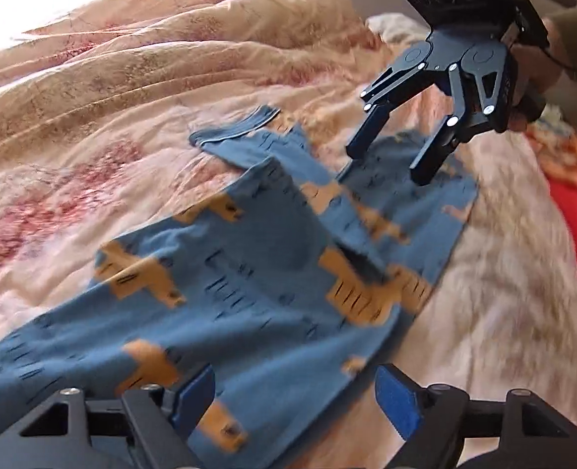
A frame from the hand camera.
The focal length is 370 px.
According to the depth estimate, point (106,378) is 7.0 in from the camera.
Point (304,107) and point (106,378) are 17.6 in apart.
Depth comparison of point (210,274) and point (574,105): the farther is point (574,105).
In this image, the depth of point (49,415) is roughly 2.7 in.
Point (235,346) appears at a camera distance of 9.0 in.
